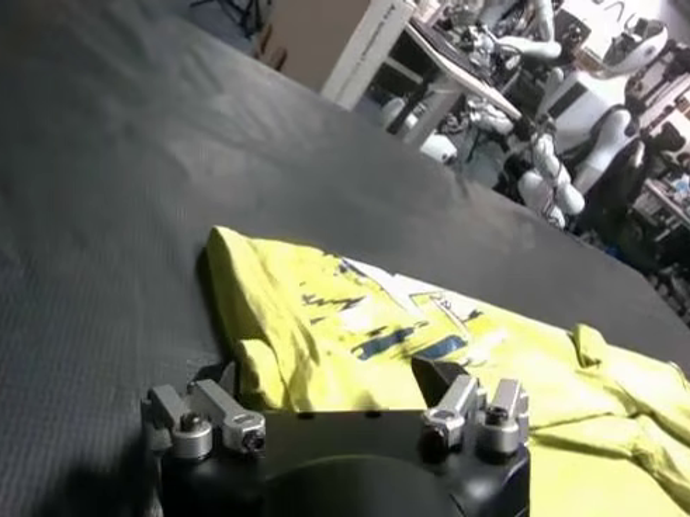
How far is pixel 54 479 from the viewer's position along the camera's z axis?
161mm

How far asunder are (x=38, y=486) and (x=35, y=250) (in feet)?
0.359

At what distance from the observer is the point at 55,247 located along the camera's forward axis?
219 mm

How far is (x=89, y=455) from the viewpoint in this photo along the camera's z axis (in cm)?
17.2

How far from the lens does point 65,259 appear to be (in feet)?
0.717

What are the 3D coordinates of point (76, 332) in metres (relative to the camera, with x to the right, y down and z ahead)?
(-0.122, 0.033, 0.200)

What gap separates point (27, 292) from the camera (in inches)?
7.76

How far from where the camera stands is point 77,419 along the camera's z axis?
0.178 meters

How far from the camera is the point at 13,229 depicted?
212 millimetres

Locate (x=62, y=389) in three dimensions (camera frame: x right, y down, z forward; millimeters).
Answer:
(-117, 54, 181)

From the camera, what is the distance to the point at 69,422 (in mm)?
175

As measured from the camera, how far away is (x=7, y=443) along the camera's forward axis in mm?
159

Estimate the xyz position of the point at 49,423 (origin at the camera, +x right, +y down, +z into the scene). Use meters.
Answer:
(-0.116, 0.065, 0.171)

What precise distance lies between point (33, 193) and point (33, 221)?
0.020 m
